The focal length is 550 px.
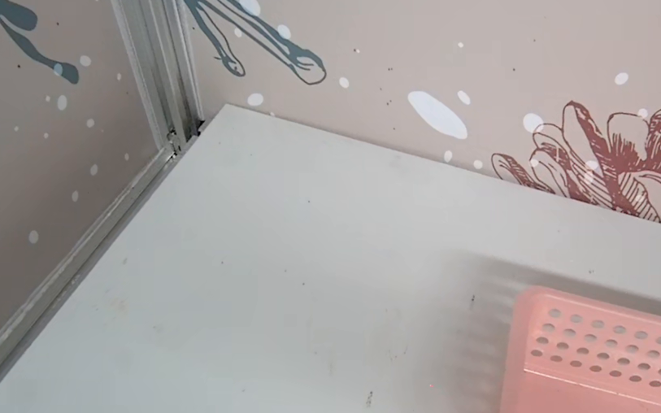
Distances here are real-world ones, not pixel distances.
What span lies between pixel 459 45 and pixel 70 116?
13.15 inches

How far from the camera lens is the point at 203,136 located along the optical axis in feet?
1.896

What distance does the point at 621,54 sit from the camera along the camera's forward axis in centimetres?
43.3

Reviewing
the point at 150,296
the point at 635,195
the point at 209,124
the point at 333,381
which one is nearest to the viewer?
the point at 333,381

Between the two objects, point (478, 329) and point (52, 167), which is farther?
point (52, 167)

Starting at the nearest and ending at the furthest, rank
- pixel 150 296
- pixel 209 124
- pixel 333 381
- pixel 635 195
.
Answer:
pixel 333 381 < pixel 150 296 < pixel 635 195 < pixel 209 124

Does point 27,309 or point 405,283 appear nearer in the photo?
point 405,283

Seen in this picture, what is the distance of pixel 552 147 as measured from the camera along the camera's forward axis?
50.0 centimetres

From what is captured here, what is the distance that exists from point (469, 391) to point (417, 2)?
30.4 cm

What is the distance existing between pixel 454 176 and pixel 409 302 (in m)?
0.155

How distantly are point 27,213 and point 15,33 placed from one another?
0.130m

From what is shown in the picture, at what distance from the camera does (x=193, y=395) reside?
1.290 feet

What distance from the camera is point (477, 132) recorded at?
1.712ft

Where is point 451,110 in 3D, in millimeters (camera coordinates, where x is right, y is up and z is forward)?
(118, 85, 520)

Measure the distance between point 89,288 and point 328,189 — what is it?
0.679 feet

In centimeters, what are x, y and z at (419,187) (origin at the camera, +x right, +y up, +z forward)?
(8.8, 1.7, 52.7)

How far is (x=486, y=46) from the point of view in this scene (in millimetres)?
473

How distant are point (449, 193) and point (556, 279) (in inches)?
5.12

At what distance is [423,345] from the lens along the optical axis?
0.410 m

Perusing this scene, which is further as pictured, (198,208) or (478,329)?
(198,208)

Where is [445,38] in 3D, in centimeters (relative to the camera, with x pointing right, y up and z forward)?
(10.4, 13.7, 48.3)

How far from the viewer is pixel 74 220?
544 millimetres

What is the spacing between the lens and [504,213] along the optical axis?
0.502m
